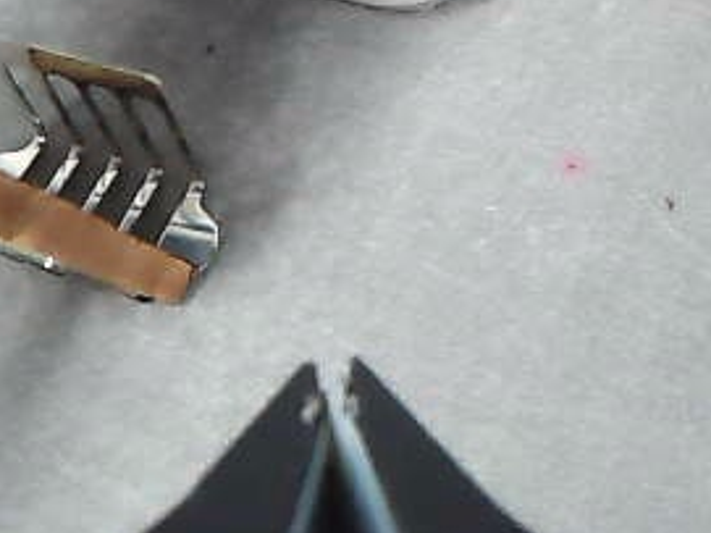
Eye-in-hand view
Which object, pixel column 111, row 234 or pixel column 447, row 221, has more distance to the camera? pixel column 447, row 221
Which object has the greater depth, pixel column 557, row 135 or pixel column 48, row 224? pixel column 557, row 135
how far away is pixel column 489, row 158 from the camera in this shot 43.6cm
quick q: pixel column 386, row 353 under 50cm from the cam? yes
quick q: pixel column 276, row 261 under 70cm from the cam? yes
